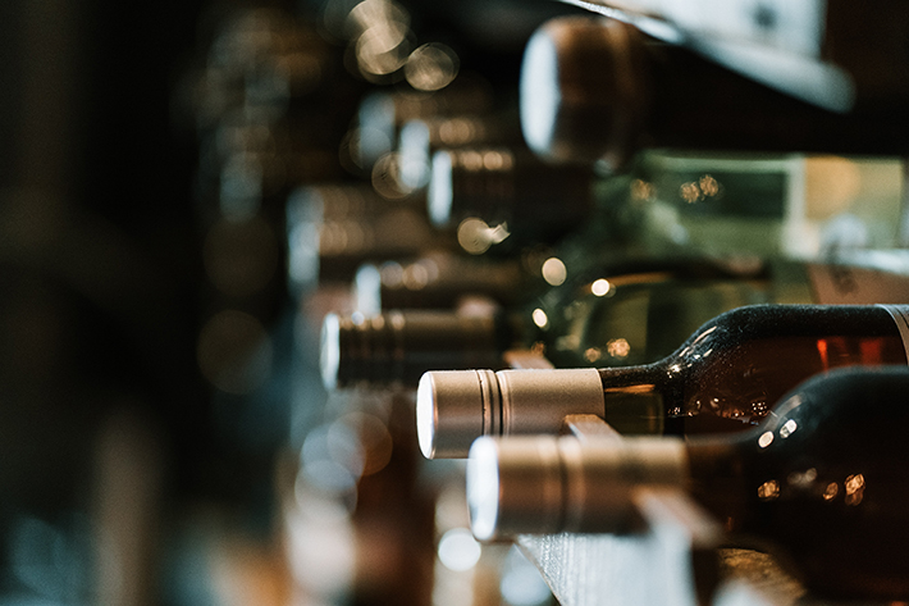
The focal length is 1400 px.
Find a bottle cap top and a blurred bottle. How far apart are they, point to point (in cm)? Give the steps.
Bottle cap top: pixel (499, 405), depth ≈ 43.0 cm
Blurred bottle: pixel (443, 282), depth ≈ 63.1 cm
Difference in the image plane ≈ 4.5 cm
Depth difference = 63.1 − 43.0 = 20.1 cm
Total distance = √(difference in the image plane² + depth difference²) = √(4.5² + 20.1²) = 20.6 cm
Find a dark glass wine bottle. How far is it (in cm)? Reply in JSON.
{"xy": [542, 320], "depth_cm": 57.9}
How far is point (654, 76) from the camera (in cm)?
56.9
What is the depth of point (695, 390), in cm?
46.4
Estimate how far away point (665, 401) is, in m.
0.463
